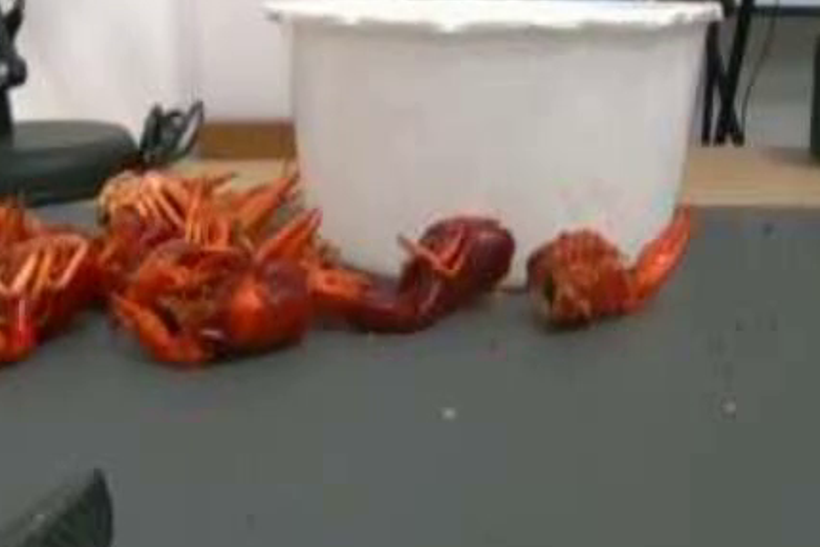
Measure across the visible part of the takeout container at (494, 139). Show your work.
Actual size ~ 17.9 cm
Edge pixels: (296, 135), (688, 143)
Apparent size = sqrt((688 - 296)**2 + (143 - 135)**2) = 392 px
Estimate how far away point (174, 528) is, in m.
0.24
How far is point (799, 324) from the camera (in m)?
0.37
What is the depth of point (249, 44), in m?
0.72
